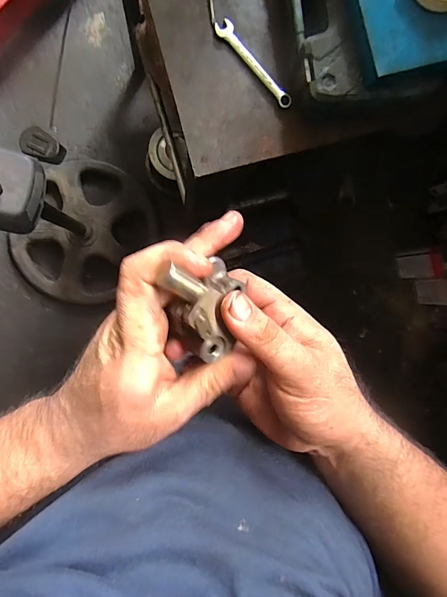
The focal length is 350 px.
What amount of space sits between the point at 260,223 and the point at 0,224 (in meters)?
0.721

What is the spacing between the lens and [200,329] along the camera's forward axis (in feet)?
0.616

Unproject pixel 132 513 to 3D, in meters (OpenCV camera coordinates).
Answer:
(-0.051, 0.120, 0.196)

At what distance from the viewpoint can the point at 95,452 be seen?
0.199 metres

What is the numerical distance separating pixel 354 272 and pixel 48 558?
1.232 meters

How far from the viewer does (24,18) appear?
1.097 m

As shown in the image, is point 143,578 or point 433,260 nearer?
point 143,578

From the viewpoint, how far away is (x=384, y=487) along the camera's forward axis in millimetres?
215

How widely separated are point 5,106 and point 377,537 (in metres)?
1.497

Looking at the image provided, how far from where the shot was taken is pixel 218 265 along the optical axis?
0.683ft

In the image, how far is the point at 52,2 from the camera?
45.03 inches

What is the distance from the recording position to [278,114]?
511 mm

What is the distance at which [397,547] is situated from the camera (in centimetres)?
23.6

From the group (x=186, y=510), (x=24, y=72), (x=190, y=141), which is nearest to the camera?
(x=186, y=510)

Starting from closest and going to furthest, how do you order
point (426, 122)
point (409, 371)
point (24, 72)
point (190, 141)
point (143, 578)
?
point (143, 578) → point (190, 141) → point (426, 122) → point (24, 72) → point (409, 371)

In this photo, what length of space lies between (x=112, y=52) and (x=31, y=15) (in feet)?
0.820

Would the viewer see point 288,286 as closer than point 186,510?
No

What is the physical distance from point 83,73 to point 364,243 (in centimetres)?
113.3

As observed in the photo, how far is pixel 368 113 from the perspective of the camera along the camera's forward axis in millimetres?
517

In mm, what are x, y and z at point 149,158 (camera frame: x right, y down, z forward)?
(-235, -444, 1116)

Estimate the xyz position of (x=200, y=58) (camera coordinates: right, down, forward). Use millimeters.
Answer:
(-33, -340, 497)

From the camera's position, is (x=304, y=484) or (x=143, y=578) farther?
(x=304, y=484)

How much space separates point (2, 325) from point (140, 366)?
4.433 feet
